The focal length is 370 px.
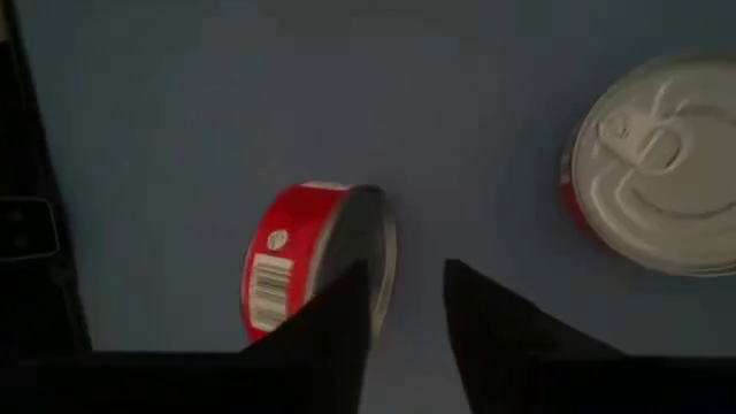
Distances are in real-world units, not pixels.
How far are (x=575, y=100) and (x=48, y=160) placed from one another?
0.358m

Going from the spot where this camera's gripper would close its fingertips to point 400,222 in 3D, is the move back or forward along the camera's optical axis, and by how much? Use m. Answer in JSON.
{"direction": "forward", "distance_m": 0.095}

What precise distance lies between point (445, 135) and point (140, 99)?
0.210 m

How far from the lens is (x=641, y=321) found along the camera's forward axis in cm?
17.1

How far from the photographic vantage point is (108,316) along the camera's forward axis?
26.7cm

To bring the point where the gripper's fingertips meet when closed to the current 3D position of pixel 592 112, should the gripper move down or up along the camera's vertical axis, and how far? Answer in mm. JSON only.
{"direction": "up", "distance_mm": 58}

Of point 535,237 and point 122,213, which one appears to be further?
point 122,213

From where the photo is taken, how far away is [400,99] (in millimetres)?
204

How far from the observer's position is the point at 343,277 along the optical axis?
0.088 metres

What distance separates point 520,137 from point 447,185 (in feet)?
0.141

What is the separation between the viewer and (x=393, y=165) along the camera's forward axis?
20.5 centimetres

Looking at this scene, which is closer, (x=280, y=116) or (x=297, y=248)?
(x=297, y=248)

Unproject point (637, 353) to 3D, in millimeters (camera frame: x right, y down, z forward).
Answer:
(124, 67, 172)

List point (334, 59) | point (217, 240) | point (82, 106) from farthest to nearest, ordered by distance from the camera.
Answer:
point (82, 106) → point (217, 240) → point (334, 59)

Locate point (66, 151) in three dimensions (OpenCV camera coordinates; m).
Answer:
(-0.228, -0.044, 0.277)

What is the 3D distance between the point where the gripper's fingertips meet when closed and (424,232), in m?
0.093

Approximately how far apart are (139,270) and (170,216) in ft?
0.153

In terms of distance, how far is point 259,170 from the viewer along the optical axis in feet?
0.753

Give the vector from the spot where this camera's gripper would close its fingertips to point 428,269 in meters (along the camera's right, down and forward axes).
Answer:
(0.020, 0.013, 0.091)

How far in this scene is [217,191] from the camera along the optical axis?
23.9 centimetres

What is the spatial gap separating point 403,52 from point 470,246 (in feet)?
0.364

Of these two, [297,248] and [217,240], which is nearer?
[297,248]

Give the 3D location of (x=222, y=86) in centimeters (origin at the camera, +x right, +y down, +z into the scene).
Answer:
(-9.5, -7.8, 23.7)

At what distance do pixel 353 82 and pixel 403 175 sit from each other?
0.061m

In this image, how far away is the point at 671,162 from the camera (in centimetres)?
14.3

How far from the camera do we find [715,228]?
138 millimetres

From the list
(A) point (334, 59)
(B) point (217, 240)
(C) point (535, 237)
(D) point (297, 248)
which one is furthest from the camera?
(B) point (217, 240)
